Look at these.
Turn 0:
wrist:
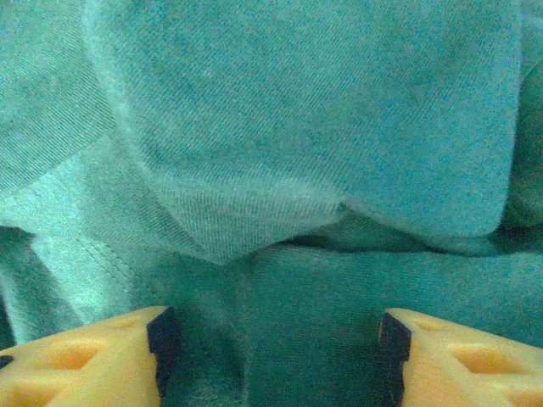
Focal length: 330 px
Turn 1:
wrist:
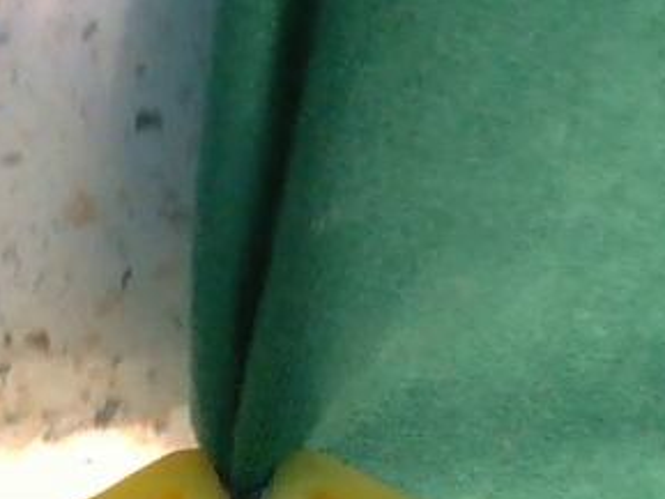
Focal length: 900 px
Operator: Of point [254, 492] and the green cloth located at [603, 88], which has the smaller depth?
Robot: point [254, 492]
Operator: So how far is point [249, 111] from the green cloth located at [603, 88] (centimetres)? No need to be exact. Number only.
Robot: 5
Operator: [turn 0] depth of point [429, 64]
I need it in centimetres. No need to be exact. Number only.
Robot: 8
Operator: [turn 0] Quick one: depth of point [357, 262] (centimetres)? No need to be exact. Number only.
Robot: 9
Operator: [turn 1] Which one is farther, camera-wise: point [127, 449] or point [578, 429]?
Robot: point [578, 429]
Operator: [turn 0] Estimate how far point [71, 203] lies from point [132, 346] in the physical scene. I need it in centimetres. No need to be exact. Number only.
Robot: 4
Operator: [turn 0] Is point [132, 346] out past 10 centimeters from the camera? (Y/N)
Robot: N
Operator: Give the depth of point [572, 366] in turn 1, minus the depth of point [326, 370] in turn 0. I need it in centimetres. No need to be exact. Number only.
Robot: 4
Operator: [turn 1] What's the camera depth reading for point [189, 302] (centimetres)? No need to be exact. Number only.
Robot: 10
